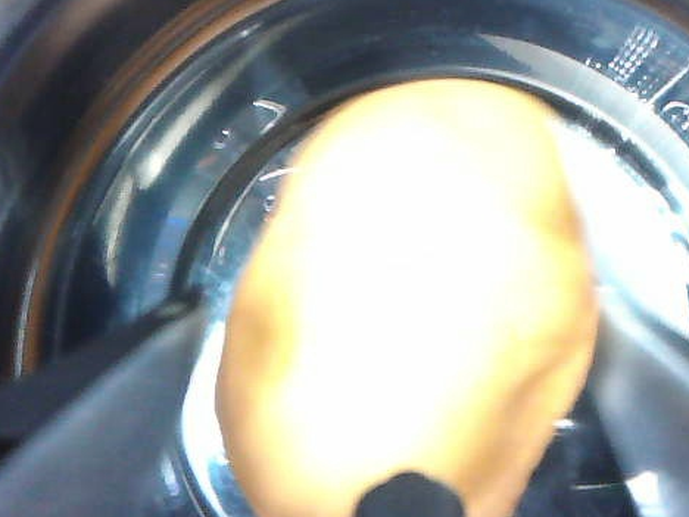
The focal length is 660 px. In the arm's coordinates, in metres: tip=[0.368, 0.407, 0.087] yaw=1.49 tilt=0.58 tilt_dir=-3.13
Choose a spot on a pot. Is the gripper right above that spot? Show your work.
Pot: pixel (50, 43)
Where the gripper would land: (398, 301)
Offset right in the picture ~ -0.066 m
Offset up in the picture ~ 0.048 m
Picture right, in the arm's axes = (cos(yaw), sin(yaw)) = (cos(1.49), sin(1.49)) = (0.081, 0.997)
Picture up, in the arm's axes = (-sin(yaw), cos(yaw)) = (-0.997, 0.081)
Move = offset right * picture right + offset up * picture up = -0.066 * (0.081, 0.997) + 0.048 * (-0.997, 0.081) = (-0.053, -0.062) m
Goal = tip + move = (0.368, 0.407) + (-0.053, -0.062) = (0.315, 0.345) m
Length of the move = sqrt((-0.053)**2 + (-0.062)**2) = 0.082 m
Lined up (within 0.02 m)? 0.082 >= 0.02, so no
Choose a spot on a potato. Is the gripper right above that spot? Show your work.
Potato: pixel (410, 293)
Where the gripper would land: (398, 301)
Offset right in the picture ~ 0.004 m
Offset up in the picture ~ 0.000 m
Picture right, in the arm's axes = (cos(yaw), sin(yaw)) = (cos(1.49), sin(1.49)) = (0.081, 0.997)
Picture up, in the arm's axes = (-sin(yaw), cos(yaw)) = (-0.997, 0.081)
Move = offset right * picture right + offset up * picture up = 0.004 * (0.081, 0.997) + 0.000 * (-0.997, 0.081) = (0.000, 0.004) m
Goal = tip + move = (0.368, 0.407) + (0.000, 0.004) = (0.368, 0.411) m
Length of the move = sqrt(0.000**2 + 0.004**2) = 0.004 m
Lined up (within 0.02 m)? 0.004 < 0.02, so yes
